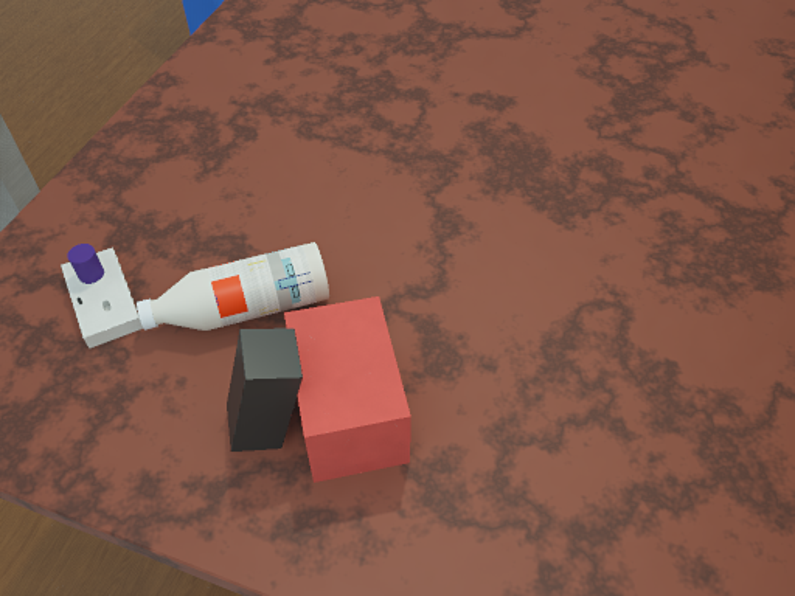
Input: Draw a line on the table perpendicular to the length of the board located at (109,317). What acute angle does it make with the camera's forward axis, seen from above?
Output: 63 deg.
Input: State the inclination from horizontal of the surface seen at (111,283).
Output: 1 deg.
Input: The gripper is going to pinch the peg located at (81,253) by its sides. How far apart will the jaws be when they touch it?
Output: 28 mm.
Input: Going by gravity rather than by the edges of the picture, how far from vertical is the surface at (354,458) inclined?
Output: 0 deg.
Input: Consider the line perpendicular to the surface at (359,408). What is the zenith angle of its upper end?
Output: 0 deg.
